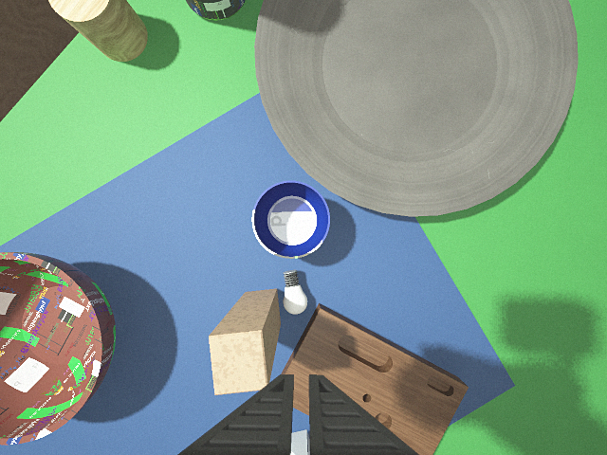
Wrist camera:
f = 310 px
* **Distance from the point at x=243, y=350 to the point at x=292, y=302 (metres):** 0.089 m
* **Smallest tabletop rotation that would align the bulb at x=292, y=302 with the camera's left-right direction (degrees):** 80 deg
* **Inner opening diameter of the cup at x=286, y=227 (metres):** 0.052 m
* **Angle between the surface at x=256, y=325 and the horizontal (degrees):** 90 deg
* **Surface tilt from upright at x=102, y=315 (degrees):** 7 deg
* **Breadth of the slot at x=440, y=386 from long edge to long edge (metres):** 0.009 m
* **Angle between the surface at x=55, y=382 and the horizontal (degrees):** 46 deg
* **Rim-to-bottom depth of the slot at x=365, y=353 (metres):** 0.012 m
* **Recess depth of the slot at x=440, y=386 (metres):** 0.007 m
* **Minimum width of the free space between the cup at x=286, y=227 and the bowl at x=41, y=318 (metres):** 0.114 m
